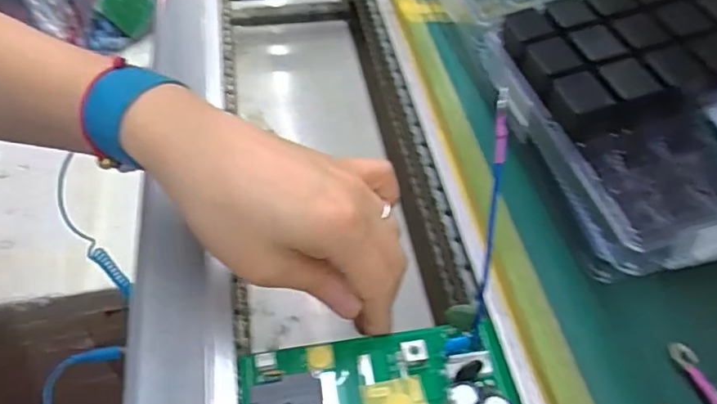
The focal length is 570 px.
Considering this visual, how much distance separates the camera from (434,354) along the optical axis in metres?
0.275

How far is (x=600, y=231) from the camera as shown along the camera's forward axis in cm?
27.2

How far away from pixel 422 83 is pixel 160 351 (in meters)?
0.242

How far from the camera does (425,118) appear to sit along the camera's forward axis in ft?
1.232

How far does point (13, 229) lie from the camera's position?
0.604 meters

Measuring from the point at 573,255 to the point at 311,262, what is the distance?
0.478 feet

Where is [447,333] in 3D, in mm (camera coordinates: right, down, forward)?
(44, 65, 283)

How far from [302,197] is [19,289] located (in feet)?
1.459

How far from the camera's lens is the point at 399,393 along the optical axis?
261 millimetres

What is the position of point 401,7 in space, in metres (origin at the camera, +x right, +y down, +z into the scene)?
(0.033, -0.150, 0.441)

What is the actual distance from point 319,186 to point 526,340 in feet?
0.412

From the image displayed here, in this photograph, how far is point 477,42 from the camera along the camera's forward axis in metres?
0.366

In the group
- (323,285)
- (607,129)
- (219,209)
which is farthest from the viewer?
(607,129)

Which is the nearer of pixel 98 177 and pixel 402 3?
pixel 402 3

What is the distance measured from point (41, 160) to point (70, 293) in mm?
187

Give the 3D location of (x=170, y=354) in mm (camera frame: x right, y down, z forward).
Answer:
(-87, 71, 266)

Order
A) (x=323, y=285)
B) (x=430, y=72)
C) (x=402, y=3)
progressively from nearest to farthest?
1. (x=323, y=285)
2. (x=430, y=72)
3. (x=402, y=3)

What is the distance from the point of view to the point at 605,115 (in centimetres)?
28.4

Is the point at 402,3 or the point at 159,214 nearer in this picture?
the point at 159,214

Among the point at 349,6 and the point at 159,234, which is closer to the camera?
the point at 159,234

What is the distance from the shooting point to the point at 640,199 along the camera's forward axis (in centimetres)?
27.9

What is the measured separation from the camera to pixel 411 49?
1.380 feet

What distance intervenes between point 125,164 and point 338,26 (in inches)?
15.27
